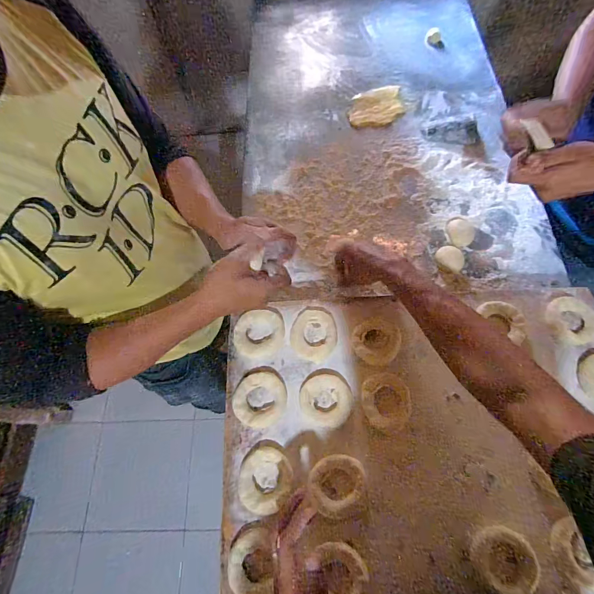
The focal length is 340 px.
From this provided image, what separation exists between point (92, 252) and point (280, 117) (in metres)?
0.617

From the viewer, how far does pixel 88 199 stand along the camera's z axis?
1.333ft

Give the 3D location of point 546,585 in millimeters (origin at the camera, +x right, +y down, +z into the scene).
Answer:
(305, 353, 413)

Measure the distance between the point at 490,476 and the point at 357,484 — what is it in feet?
0.613

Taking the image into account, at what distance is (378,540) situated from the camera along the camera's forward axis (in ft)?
1.443

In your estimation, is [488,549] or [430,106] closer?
[488,549]

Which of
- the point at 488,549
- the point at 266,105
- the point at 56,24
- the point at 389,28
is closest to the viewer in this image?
the point at 56,24

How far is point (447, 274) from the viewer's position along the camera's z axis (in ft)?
2.192

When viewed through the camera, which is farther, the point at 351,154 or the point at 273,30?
the point at 273,30

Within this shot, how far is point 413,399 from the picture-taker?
508 millimetres

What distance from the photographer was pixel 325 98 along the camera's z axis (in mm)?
859

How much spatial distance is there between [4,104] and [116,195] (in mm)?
136

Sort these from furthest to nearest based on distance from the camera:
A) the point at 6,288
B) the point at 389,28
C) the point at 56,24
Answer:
the point at 389,28, the point at 56,24, the point at 6,288

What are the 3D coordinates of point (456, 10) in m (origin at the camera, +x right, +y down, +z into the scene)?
(0.458, -0.823, 0.971)

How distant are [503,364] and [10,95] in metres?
0.581

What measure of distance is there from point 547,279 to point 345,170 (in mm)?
465

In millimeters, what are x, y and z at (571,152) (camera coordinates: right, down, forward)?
(364, -192, 448)

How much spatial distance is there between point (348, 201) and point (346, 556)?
0.626 meters

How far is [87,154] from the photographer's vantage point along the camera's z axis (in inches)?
15.70

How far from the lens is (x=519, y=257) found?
673 millimetres

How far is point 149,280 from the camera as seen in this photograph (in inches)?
19.85

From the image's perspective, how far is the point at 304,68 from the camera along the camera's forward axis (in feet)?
2.970

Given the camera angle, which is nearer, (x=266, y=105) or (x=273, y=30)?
(x=266, y=105)
